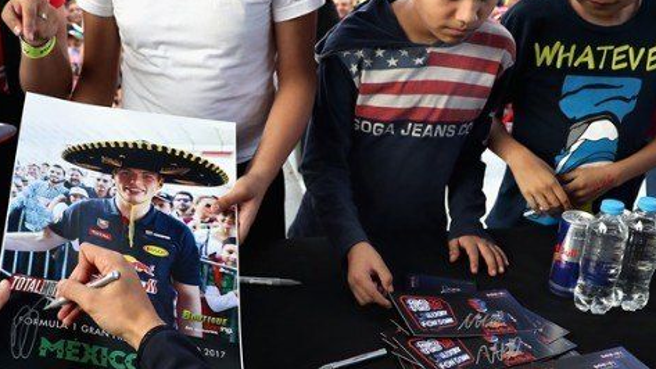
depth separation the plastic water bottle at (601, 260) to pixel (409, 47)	0.2 m
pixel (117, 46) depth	1.6 m
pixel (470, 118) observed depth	1.5 m
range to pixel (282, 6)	1.5 m
